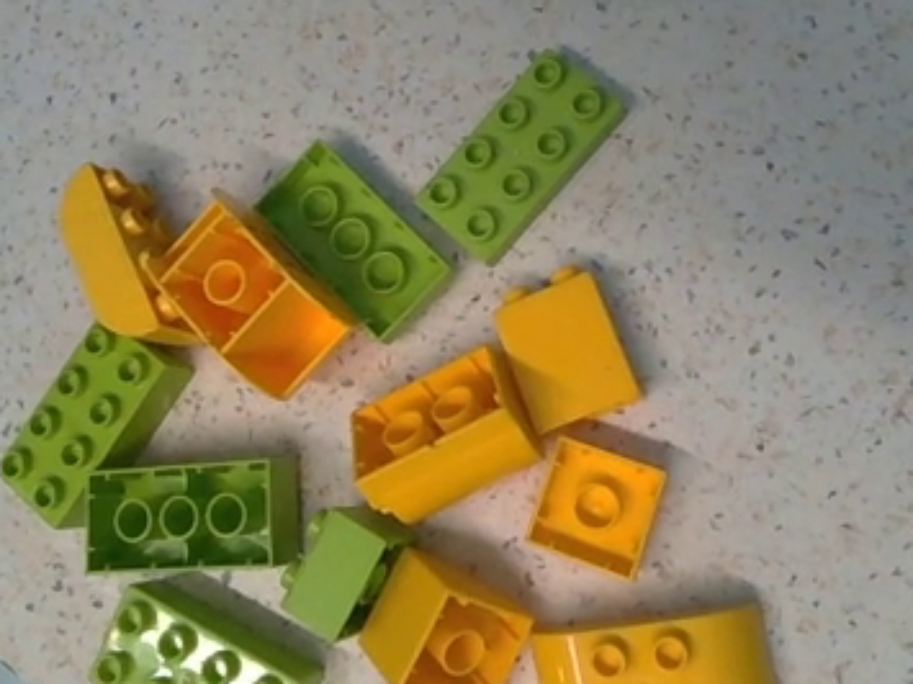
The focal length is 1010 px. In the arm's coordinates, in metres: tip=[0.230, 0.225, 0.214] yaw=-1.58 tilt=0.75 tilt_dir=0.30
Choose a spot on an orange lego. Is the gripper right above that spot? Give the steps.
Orange lego: at (443, 633)
Spot straight below the gripper: (654, 560)
Offset right in the picture: about -0.055 m
Offset up in the picture: about -0.019 m
Picture right, in the arm's axes = (cos(yaw), sin(yaw)) = (cos(-1.58), sin(-1.58)) = (-0.009, -1.000)
Picture up, in the arm's axes = (-sin(yaw), cos(yaw)) = (1.000, -0.009)
Move = offset right * picture right + offset up * picture up = -0.055 * (-0.009, -1.000) + (-0.019) * (1.000, -0.009) = (-0.019, 0.055) m
Target = tip + move = (0.230, 0.225) + (-0.019, 0.055) = (0.211, 0.280) m
Distance to move = sqrt((-0.019)^2 + 0.055^2) = 0.058 m
Lined up (within 0.02 m)? 0.058 >= 0.02, so no
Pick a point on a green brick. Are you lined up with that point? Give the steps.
Green brick: at (546, 129)
Spot straight below the gripper: (654, 560)
Offset right in the picture: about -0.022 m
Offset up in the picture: about 0.125 m
Picture right, in the arm's axes = (cos(yaw), sin(yaw)) = (cos(-1.58), sin(-1.58)) = (-0.009, -1.000)
Picture up, in the arm's axes = (-sin(yaw), cos(yaw)) = (1.000, -0.009)
Move = offset right * picture right + offset up * picture up = -0.022 * (-0.009, -1.000) + 0.125 * (1.000, -0.009) = (0.125, 0.021) m
Target = tip + move = (0.230, 0.225) + (0.125, 0.021) = (0.355, 0.246) m
Distance to move = sqrt(0.125^2 + 0.021^2) = 0.127 m
Lined up (within 0.02 m)? 0.127 >= 0.02, so no
